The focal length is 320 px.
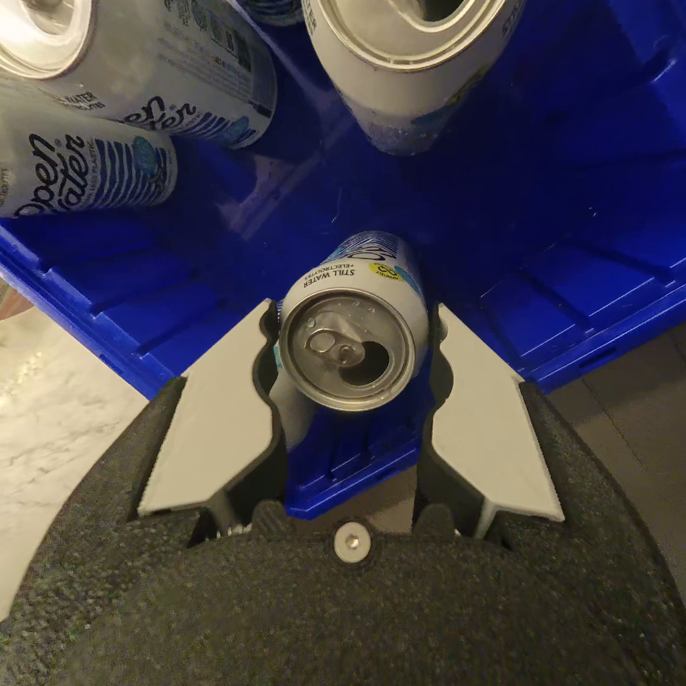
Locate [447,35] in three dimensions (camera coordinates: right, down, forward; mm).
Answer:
(28, -81, 82)

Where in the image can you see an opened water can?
[348, 353]

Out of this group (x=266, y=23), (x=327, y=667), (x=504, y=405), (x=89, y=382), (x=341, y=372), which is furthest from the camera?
(x=89, y=382)

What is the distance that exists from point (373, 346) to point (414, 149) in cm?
12.2

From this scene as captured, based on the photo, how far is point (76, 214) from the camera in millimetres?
207

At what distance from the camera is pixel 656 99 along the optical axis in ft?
0.338

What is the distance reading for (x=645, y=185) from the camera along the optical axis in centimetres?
13.5

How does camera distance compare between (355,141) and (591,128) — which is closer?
(591,128)

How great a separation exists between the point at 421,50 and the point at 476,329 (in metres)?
0.148

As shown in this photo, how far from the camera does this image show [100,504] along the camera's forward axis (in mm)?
63

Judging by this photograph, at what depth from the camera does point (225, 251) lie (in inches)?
9.74

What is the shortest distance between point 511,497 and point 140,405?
52.9 centimetres

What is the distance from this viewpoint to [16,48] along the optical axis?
104mm

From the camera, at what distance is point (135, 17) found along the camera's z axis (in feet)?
0.327

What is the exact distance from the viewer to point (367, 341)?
12.6 centimetres

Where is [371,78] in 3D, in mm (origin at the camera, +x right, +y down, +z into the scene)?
(9, -77, 91)

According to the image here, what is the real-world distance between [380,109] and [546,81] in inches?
4.30

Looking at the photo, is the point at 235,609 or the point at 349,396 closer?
the point at 235,609

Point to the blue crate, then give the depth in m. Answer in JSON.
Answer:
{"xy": [593, 246], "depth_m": 0.168}
